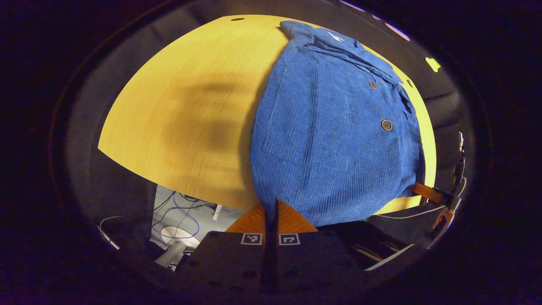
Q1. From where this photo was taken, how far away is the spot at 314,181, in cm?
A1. 14.9 centimetres from the camera.

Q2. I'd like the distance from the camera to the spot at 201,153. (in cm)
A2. Approximately 15.2 centimetres.

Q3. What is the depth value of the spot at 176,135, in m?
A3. Maybe 0.151 metres.

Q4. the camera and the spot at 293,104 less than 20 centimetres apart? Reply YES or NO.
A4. YES

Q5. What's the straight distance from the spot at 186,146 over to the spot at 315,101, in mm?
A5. approx 187 millimetres

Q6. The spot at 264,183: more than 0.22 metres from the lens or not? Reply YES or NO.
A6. NO

